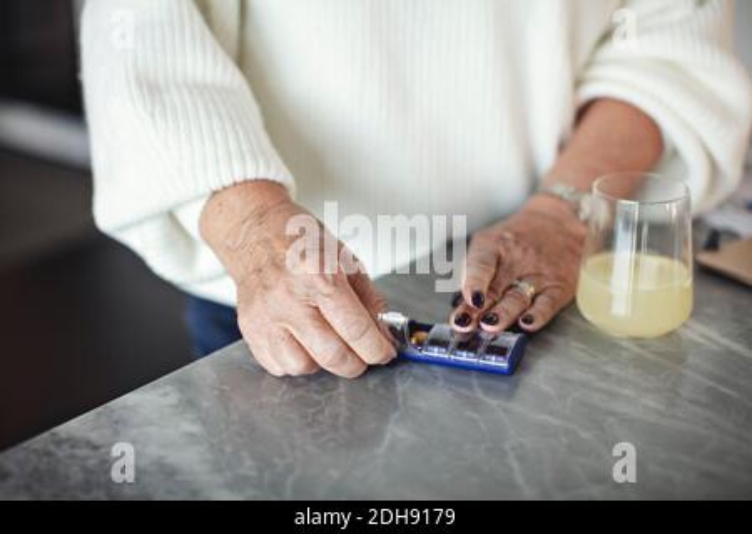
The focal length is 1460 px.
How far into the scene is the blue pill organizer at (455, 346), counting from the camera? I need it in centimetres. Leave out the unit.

106.1

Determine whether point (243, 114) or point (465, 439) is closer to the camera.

point (465, 439)

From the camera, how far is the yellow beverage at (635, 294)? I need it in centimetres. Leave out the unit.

107.0

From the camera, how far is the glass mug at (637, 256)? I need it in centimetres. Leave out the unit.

108.0

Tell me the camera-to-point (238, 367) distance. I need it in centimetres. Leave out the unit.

106.2

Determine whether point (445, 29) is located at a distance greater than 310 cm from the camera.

No.

